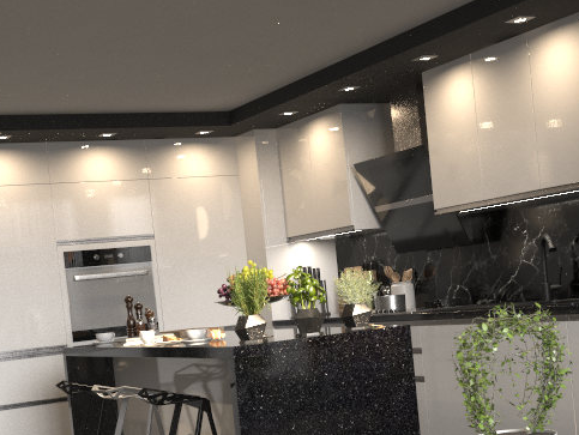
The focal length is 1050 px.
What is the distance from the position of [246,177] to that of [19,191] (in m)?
1.70

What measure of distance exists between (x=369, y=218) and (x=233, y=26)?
7.48ft

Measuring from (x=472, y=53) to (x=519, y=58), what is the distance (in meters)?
0.37

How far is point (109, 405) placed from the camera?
6.26 metres

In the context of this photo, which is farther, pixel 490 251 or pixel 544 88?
pixel 490 251

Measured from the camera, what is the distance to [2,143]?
7088 millimetres

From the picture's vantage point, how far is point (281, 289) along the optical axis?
495 centimetres

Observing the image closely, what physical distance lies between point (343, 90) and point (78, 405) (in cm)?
251

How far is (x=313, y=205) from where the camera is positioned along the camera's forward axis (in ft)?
24.4

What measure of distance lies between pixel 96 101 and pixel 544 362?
4289 millimetres

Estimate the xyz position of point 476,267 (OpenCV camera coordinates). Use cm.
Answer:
(115, 32, 662)

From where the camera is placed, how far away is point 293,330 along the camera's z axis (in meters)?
5.41

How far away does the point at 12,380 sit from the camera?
6.91 m

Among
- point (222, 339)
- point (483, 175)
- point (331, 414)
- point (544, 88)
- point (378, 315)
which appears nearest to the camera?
point (331, 414)

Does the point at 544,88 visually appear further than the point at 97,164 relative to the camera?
No

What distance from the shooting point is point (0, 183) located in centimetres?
704

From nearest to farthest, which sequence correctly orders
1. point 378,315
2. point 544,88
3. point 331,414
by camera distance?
1. point 331,414
2. point 544,88
3. point 378,315

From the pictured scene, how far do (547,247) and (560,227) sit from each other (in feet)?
0.50

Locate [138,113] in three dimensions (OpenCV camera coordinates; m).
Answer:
(-1.02, -0.70, 7.12)

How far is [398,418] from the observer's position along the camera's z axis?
183 inches

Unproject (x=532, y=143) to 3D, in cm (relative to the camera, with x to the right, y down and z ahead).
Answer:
(124, -37, 559)

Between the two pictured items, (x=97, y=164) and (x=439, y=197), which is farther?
(x=97, y=164)

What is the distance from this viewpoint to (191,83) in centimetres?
637
